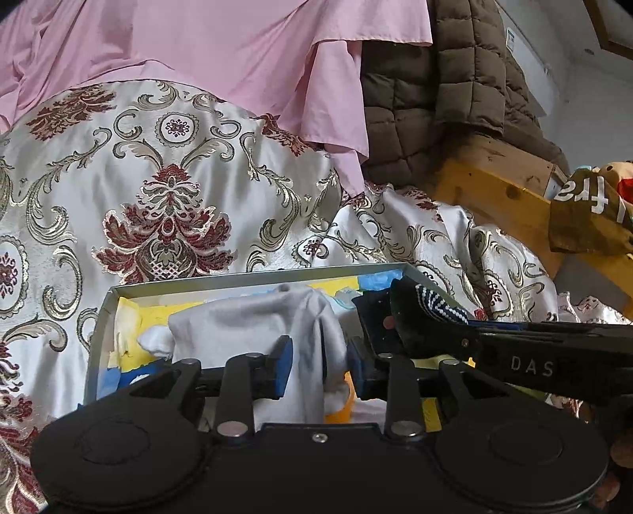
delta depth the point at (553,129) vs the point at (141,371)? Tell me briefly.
1552 mm farther.
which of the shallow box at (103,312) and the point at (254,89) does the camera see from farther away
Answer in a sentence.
The point at (254,89) lies farther out.
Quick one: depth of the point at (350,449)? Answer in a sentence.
Its depth is about 55 mm.
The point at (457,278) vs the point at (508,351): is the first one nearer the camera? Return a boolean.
false
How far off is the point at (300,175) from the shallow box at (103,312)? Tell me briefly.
Somewhere around 320 mm.
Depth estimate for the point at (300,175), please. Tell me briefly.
Close to 420 mm.
